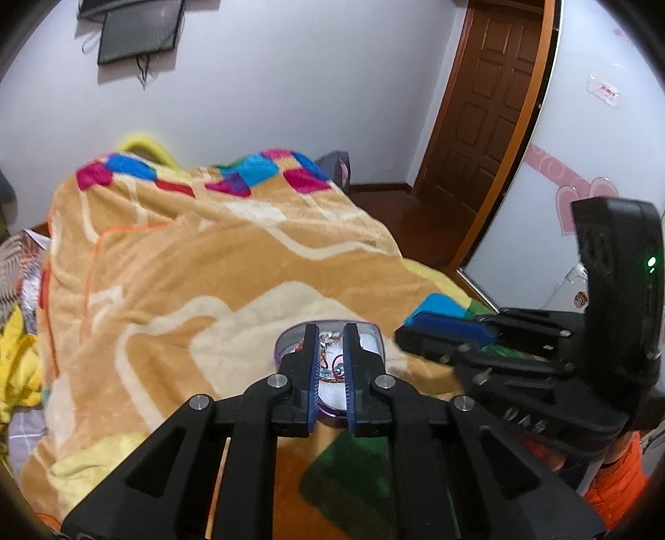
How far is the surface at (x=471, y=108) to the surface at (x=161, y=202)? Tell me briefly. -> About 199.6 cm apart.
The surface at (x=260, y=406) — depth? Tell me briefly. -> Roughly 6.6 cm.
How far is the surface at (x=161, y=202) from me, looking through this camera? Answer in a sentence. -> I'd estimate 40.7 cm.
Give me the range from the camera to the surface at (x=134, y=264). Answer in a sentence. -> I'd say 29.0 cm.
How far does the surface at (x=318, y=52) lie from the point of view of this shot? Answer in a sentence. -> Its depth is about 104.8 cm.
